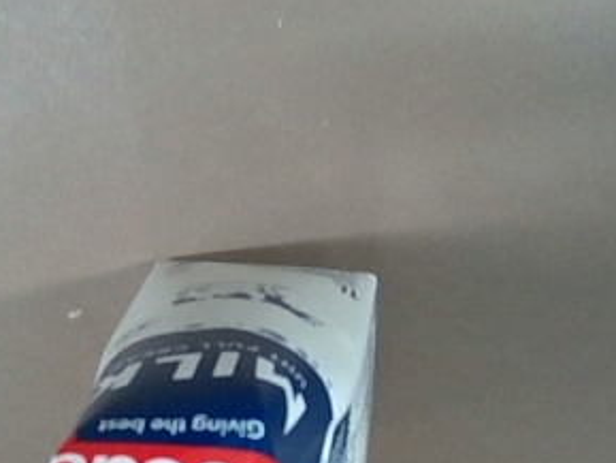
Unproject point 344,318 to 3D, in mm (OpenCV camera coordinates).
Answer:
(10, 27, 251)

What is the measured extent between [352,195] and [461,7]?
0.069 meters

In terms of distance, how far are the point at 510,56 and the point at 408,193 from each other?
0.055 metres

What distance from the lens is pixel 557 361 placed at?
309mm

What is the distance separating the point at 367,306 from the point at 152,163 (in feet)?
0.292

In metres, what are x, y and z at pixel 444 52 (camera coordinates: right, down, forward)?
(0.044, -0.058, 0.284)

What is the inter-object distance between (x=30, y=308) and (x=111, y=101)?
8.1cm

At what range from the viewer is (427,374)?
30.7 centimetres

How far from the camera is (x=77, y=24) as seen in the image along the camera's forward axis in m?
0.275

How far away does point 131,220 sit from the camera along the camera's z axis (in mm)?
289

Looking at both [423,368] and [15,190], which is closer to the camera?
[15,190]

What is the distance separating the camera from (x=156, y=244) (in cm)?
29.1

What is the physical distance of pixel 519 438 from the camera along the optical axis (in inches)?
12.38

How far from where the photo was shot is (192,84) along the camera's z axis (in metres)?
0.281

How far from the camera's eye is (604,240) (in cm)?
30.0

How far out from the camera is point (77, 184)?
28.6 cm

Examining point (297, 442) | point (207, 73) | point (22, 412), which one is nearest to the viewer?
point (297, 442)

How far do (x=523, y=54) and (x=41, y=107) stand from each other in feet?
0.530

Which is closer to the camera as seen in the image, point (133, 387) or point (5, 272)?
point (133, 387)

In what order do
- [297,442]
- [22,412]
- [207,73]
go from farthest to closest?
[22,412] > [207,73] > [297,442]

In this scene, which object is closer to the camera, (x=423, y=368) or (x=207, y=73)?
(x=207, y=73)

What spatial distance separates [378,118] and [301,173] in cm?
3.1

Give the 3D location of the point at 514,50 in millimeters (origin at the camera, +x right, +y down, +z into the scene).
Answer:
(67, -58, 285)
